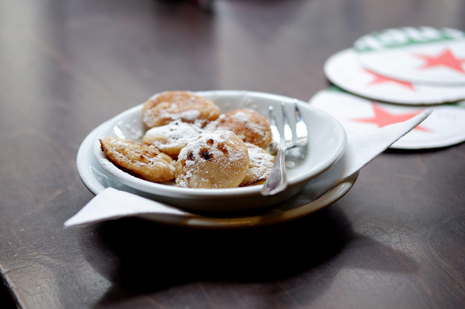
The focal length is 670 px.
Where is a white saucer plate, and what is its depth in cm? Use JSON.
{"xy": [197, 220], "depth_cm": 32.1}
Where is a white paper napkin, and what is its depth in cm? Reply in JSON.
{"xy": [309, 193], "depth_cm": 35.1}
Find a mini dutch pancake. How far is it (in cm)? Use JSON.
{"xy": [178, 109], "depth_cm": 41.1}
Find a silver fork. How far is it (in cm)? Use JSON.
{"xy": [284, 144], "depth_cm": 40.5}
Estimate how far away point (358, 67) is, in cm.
60.2
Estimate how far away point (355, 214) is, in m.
0.369
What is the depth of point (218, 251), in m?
0.337
